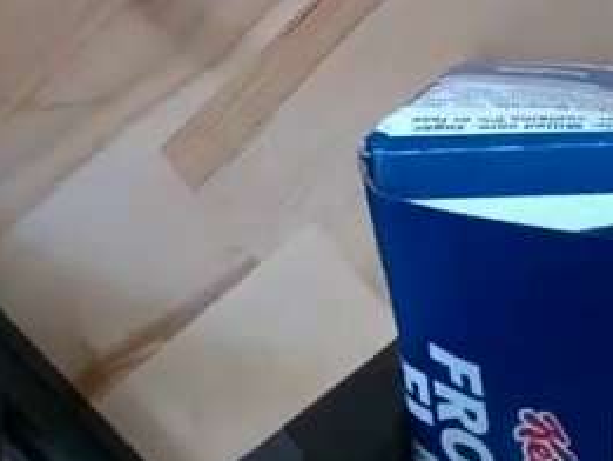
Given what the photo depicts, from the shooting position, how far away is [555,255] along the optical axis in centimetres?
7.0

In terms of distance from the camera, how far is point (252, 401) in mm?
253

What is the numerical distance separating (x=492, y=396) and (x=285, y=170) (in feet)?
0.498

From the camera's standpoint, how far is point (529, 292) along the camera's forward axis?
0.072 metres

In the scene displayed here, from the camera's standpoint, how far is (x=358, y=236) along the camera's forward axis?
0.725ft

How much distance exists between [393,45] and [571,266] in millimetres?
141

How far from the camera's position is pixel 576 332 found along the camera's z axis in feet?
0.234

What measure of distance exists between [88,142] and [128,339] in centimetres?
6.4

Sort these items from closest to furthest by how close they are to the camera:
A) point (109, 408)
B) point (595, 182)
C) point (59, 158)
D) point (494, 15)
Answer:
point (595, 182) < point (494, 15) < point (59, 158) < point (109, 408)

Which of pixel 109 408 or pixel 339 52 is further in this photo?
pixel 109 408

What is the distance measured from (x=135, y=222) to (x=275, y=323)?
5.2 cm

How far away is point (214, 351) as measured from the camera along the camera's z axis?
0.826 ft

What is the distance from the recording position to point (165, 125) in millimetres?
232

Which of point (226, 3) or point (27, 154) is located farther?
point (27, 154)

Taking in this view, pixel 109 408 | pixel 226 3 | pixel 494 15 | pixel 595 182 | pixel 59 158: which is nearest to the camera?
pixel 595 182

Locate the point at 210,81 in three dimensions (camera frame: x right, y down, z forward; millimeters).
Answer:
(-25, -41, 223)

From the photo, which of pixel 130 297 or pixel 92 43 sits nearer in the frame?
pixel 92 43

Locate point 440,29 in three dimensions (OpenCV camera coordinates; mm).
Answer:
(35, -52, 194)

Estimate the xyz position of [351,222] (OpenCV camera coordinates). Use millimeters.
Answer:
(13, -2, 220)

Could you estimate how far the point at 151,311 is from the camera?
0.837 feet

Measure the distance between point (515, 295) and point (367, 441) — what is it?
20 millimetres

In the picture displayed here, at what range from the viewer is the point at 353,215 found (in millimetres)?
220

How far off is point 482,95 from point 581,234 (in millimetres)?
33
